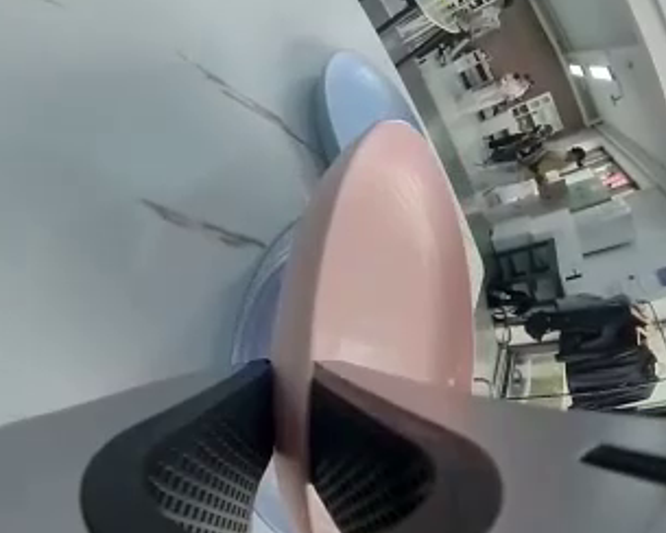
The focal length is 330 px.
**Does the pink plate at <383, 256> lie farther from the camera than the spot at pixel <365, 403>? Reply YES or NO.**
YES

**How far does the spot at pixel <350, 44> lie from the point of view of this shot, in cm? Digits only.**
43.3

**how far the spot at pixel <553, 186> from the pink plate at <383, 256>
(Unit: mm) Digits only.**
5156

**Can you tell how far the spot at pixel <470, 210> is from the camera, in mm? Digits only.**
3843

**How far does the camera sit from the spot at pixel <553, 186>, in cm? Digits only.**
420.7

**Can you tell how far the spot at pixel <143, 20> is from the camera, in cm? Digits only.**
17.5

